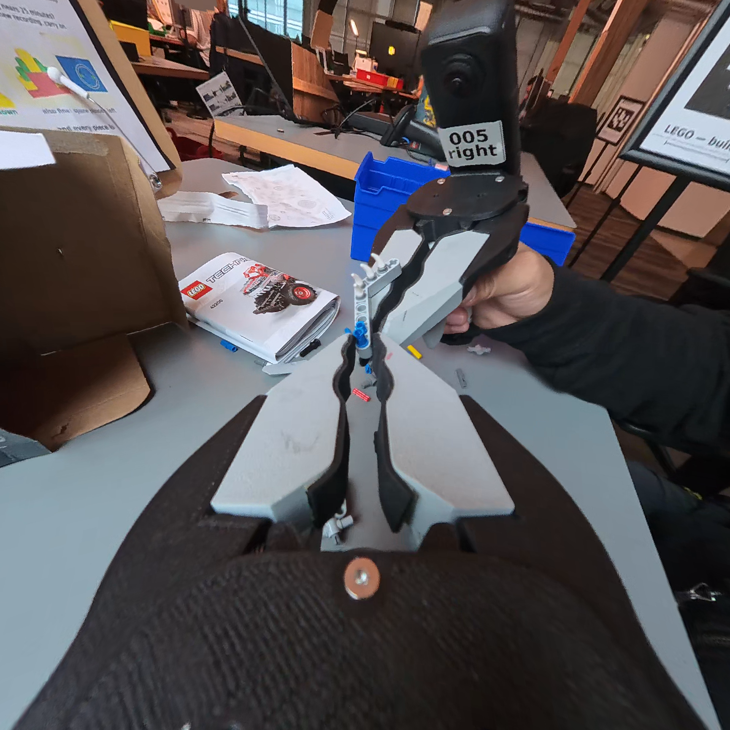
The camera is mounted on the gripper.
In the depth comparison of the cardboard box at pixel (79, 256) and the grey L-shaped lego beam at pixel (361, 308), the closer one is the grey L-shaped lego beam.
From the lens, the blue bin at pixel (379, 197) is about 375 millimetres away.
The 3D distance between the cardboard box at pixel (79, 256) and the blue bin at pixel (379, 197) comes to 300 millimetres.
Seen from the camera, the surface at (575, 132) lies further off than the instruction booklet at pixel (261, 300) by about 2034 millimetres.
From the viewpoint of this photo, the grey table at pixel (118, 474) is 178 millimetres away.
